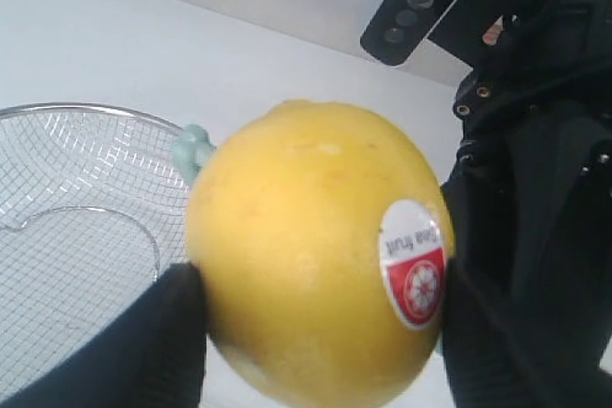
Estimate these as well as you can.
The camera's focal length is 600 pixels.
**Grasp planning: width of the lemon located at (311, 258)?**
51 mm

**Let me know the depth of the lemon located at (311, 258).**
100 mm

